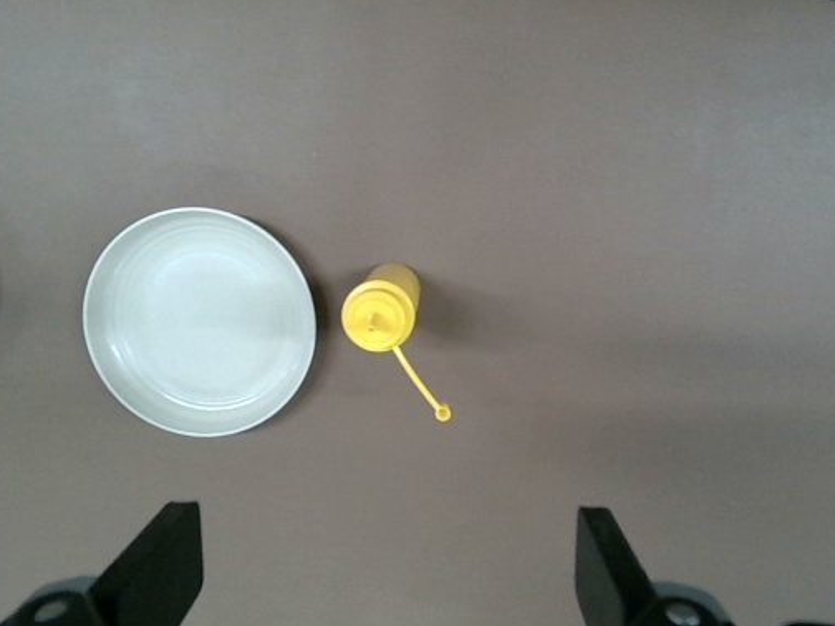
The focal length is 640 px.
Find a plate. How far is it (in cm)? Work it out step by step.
Position in the image: (197, 308)
Endpoints: (115, 238), (283, 406)
Span in the image = √((283 - 115)² + (406 - 238)²) = 238 px
Actual span ≈ 19.7 cm
Depth = focal length · actual span / span in the image = 640 · 19.7 / 238 = 53.0 cm
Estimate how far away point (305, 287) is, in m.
0.531
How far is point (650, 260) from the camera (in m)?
0.551
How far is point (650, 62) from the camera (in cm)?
52.8
